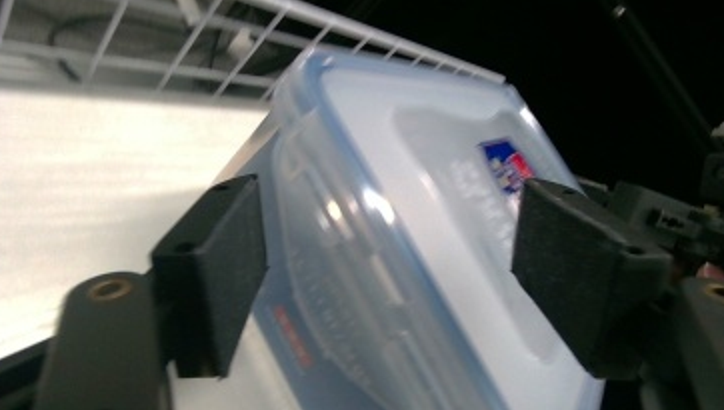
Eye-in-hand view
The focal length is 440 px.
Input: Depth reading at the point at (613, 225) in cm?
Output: 7.8 centimetres
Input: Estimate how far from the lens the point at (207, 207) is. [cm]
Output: 9.0 centimetres
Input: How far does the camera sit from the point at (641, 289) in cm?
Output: 7.0 centimetres
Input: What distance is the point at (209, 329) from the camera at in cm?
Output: 7.6 centimetres
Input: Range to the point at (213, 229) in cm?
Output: 8.0 centimetres
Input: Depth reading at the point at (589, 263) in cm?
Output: 7.7 centimetres
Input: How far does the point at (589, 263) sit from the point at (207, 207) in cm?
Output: 7.4 centimetres
